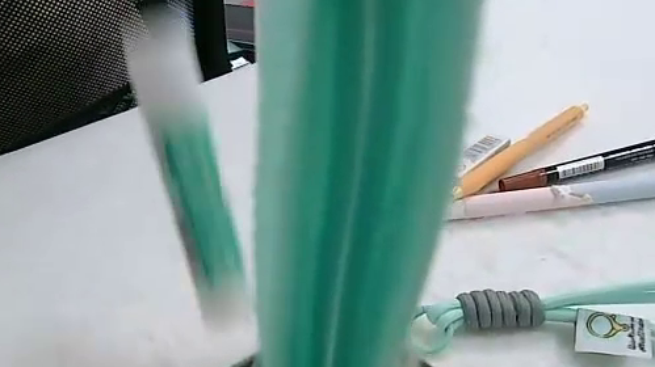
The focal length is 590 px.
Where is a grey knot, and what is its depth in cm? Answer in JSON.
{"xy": [499, 307], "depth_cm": 27.4}
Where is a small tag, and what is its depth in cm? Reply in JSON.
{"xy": [613, 332], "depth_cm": 25.6}
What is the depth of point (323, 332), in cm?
10.5
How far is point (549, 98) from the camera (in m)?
0.432
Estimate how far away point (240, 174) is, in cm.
40.1
